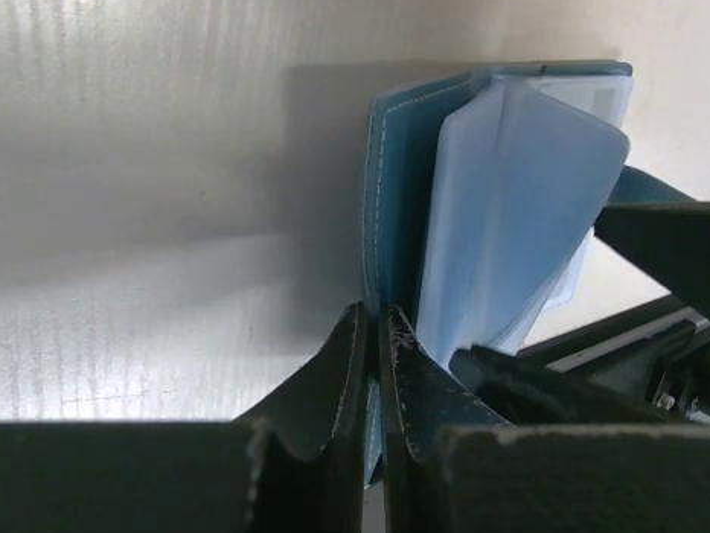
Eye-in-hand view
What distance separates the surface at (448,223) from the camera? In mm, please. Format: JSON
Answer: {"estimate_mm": 139}
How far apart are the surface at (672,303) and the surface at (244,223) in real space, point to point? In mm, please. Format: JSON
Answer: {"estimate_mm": 353}
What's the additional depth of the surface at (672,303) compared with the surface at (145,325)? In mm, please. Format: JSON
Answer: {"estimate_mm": 256}
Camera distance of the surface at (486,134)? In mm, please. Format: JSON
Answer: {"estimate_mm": 141}
